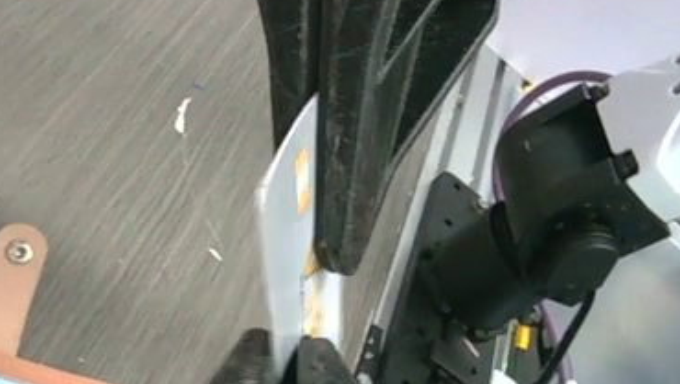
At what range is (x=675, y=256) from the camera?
729mm

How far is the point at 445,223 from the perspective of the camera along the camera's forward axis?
1.720 feet

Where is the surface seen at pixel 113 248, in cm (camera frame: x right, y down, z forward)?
(-10.7, 2.7, 36.9)

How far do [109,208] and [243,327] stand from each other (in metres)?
0.088

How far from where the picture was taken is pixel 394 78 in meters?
0.157

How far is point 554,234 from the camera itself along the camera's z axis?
1.314ft

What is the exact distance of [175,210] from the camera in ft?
1.331

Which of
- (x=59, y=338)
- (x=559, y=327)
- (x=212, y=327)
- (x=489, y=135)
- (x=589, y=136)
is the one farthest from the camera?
(x=489, y=135)

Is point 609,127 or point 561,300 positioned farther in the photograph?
point 561,300

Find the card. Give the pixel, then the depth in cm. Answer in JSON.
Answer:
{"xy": [285, 223], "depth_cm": 12.9}

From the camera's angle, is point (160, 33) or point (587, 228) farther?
point (160, 33)

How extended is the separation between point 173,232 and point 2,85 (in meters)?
0.110

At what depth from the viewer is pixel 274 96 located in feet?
0.486

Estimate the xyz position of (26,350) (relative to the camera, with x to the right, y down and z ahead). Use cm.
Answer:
(-12.9, 6.5, 31.4)

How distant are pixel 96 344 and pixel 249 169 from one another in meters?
0.154

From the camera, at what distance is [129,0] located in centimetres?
47.7

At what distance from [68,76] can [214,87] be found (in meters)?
0.093

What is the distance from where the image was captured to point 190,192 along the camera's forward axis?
1.380 feet
